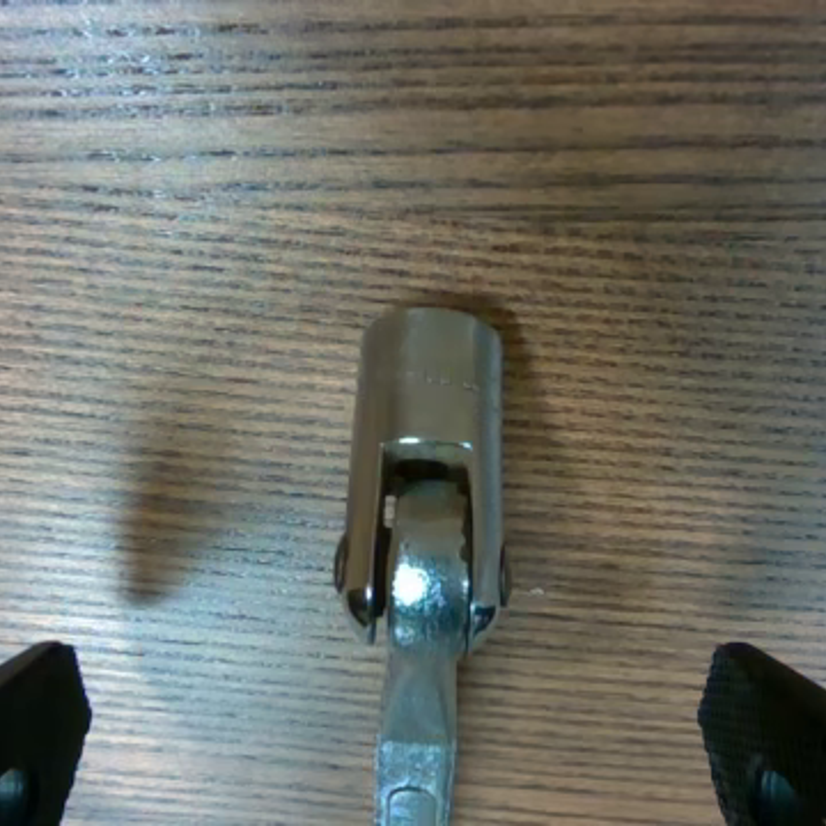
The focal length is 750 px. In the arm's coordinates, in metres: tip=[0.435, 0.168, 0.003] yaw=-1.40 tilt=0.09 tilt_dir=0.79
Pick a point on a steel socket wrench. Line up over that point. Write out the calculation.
Steel socket wrench: at (430, 460)
Going straight down, the gripper lands at: (393, 679)
Offset right in the image: about 0.004 m
Offset up in the image: about 0.035 m
Image right, in the arm's axes = (cos(yaw), sin(yaw)) = (cos(-1.40), sin(-1.40)) = (0.170, -0.985)
Image up, in the arm's axes = (-sin(yaw), cos(yaw)) = (0.985, 0.170)
Move = offset right * image right + offset up * image up = 0.004 * (0.170, -0.985) + 0.035 * (0.985, 0.170) = (0.035, 0.002) m
New position = tip + move = (0.435, 0.168) + (0.035, 0.002) = (0.470, 0.170) m
Length of the move = sqrt(0.035^2 + 0.002^2) = 0.035 m
Lined up already (within 0.02 m)? 0.035 >= 0.02, so no
